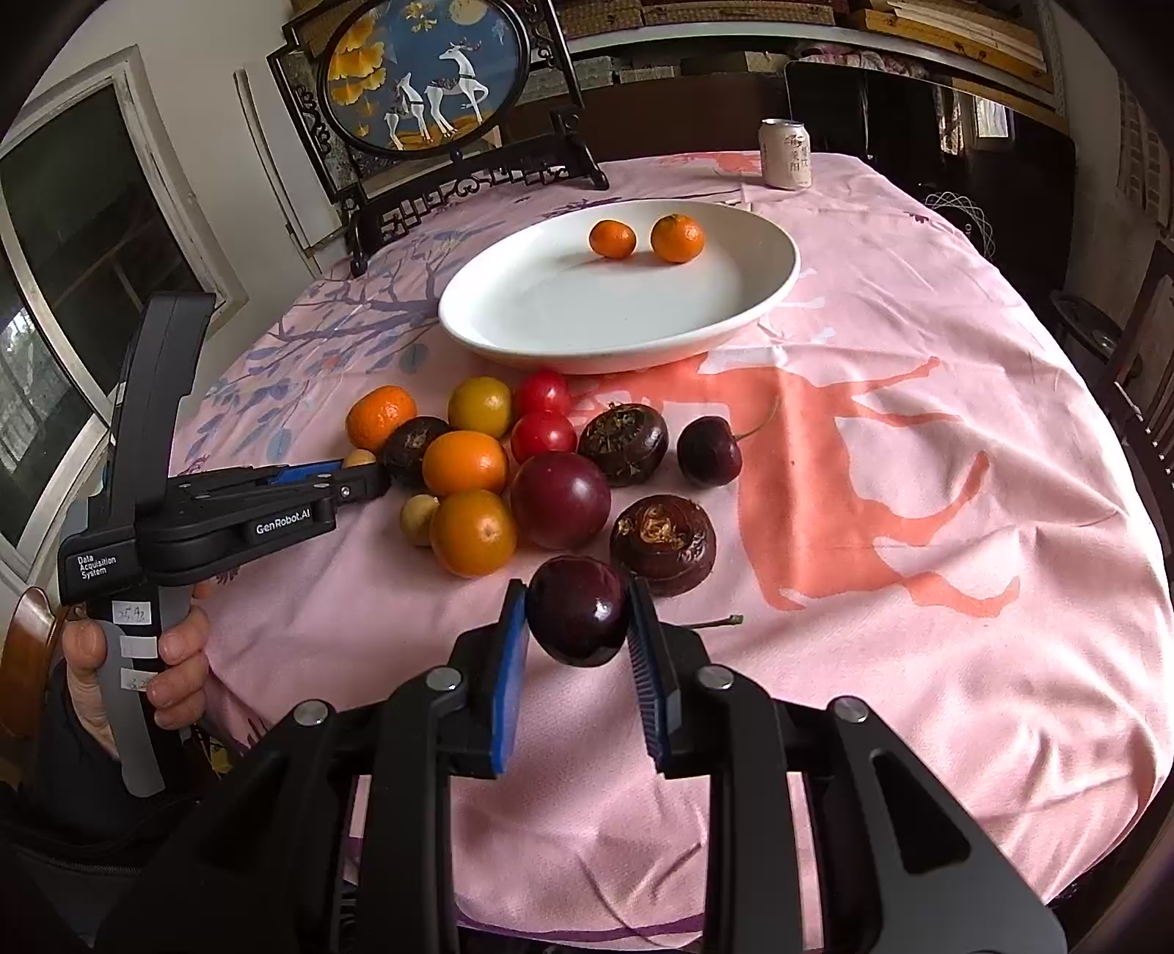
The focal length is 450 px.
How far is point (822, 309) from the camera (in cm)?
24.8
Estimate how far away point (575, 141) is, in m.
0.515
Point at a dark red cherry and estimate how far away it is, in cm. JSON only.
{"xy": [577, 621], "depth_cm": 10.9}
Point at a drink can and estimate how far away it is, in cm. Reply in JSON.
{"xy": [786, 155], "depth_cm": 38.8}
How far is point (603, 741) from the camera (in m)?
0.119
